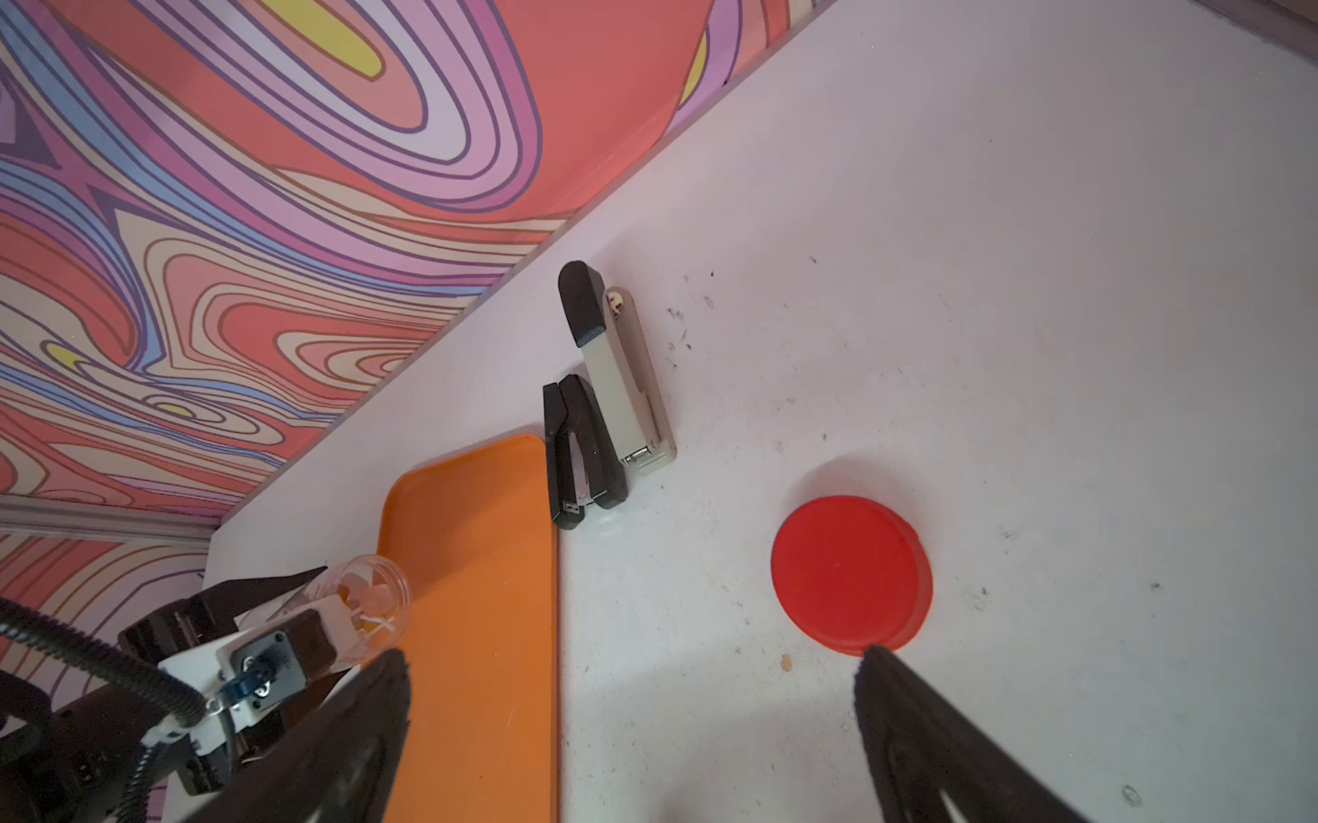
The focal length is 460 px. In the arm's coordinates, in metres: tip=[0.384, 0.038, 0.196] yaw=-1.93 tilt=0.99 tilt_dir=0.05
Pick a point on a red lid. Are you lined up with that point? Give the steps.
Red lid: pixel (853, 578)
Going straight down, the gripper lands at: (824, 647)
Offset right in the picture ≈ 0.023 m
Offset up in the picture ≈ 0.029 m
Picture right, in the arm's axes = (cos(yaw), sin(yaw)) = (cos(-1.93), sin(-1.93)) = (-0.352, -0.936)
Picture up, in the arm's axes = (-sin(yaw), cos(yaw)) = (0.936, -0.352)
Move = offset right × picture right + offset up × picture up = 0.023 × (-0.352, -0.936) + 0.029 × (0.936, -0.352) = (0.019, -0.032) m
Goal = tip + move = (0.384, 0.038) + (0.019, -0.032) = (0.403, 0.006) m
Distance to move = √(0.019² + (-0.032)²) = 0.037 m
Lined up (within 0.02 m)? 0.037 ≥ 0.02, so no
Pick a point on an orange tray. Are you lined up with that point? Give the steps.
Orange tray: pixel (469, 533)
Going straight down, the gripper lands at: (824, 647)
Offset right in the picture ≈ -0.288 m
Offset up in the picture ≈ 0.079 m
Picture right, in the arm's axes = (cos(yaw), sin(yaw)) = (cos(-1.93), sin(-1.93)) = (-0.352, -0.936)
Picture up, in the arm's axes = (-sin(yaw), cos(yaw)) = (0.936, -0.352)
Move = offset right × picture right + offset up × picture up = -0.288 × (-0.352, -0.936) + 0.079 × (0.936, -0.352) = (0.175, 0.242) m
Goal = tip + move = (0.384, 0.038) + (0.175, 0.242) = (0.559, 0.280) m
Distance to move = √(0.175² + 0.242²) = 0.299 m
Lined up (within 0.02 m)? 0.299 ≥ 0.02, so no
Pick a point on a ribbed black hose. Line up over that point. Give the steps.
Ribbed black hose: pixel (167, 684)
Going straight down, the gripper lands at: (824, 647)
Offset right in the picture ≈ -0.237 m
Offset up in the picture ≈ -0.014 m
Picture right, in the arm's axes = (cos(yaw), sin(yaw)) = (cos(-1.93), sin(-1.93)) = (-0.352, -0.936)
Picture up, in the arm's axes = (-sin(yaw), cos(yaw)) = (0.936, -0.352)
Move = offset right × picture right + offset up × picture up = -0.237 × (-0.352, -0.936) + (-0.014) × (0.936, -0.352) = (0.070, 0.227) m
Goal = tip + move = (0.384, 0.038) + (0.070, 0.227) = (0.454, 0.265) m
Distance to move = √(0.070² + 0.227²) = 0.238 m
Lined up before the move (within 0.02 m)? 0.238 ≥ 0.02, so no
